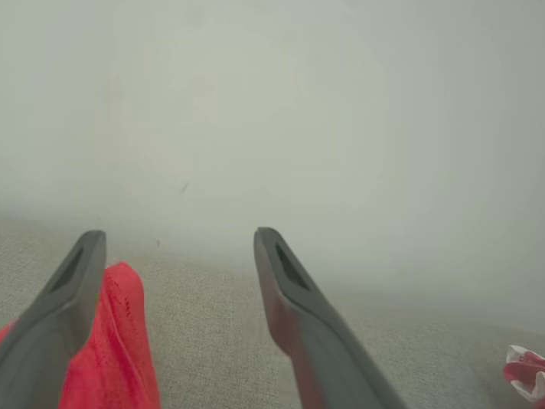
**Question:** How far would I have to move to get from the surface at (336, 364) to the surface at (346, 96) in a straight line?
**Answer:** Measured point to point, the surface at (336, 364) and the surface at (346, 96) are 36.8cm apart.

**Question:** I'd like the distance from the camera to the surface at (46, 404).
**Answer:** The surface at (46, 404) lies at roughly 6.1cm from the camera.

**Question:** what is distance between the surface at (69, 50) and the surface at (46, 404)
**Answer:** The 3D distance between the surface at (69, 50) and the surface at (46, 404) comes to 43.1cm.

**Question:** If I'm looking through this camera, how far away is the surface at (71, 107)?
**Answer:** From the lens, the surface at (71, 107) is about 41.7cm away.

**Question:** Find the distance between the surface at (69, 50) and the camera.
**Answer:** Seen from the camera, the surface at (69, 50) lies at a depth of 39.0cm.

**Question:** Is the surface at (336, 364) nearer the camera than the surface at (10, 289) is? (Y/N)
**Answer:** Y.

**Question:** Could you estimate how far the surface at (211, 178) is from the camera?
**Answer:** The depth of the surface at (211, 178) is 45.1cm.

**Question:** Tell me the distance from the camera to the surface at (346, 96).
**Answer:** The estimated depth of the surface at (346, 96) from the camera is 40.8cm.

